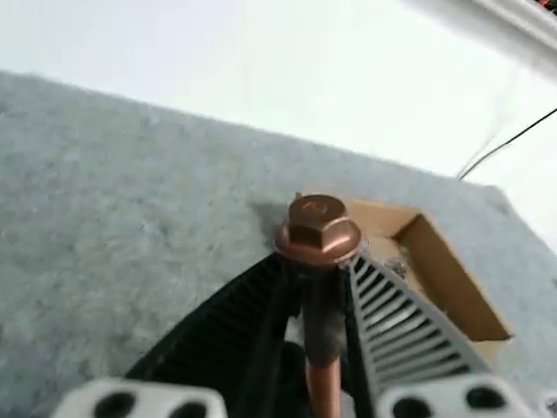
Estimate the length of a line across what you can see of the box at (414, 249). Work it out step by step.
Actual size: about 17.0 cm
Opposite edges: (358, 199), (511, 336)
Size in the image = sqrt((511 - 358)^2 + (336 - 199)^2) = 205 px
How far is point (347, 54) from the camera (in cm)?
51.6
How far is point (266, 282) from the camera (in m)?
0.115
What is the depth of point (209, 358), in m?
0.088
